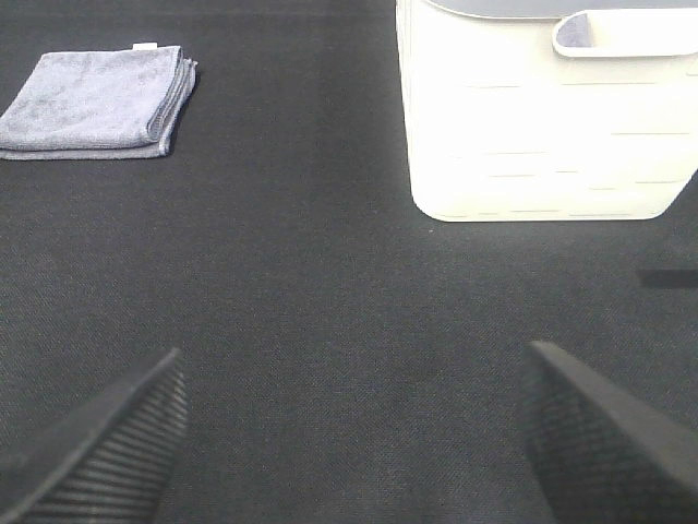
Which is farther away in this picture, pixel <645, 181> or pixel <242, 130>? Reply in plain English.
=> It's pixel <242, 130>.
Need the camera-distance difference: pixel <320, 202> minus pixel <669, 171>. Reply in plain English.
=> Estimated 7.5cm.
From where the camera sits, does pixel <232, 475> lie nearer than pixel <5, 33>?
=> Yes.
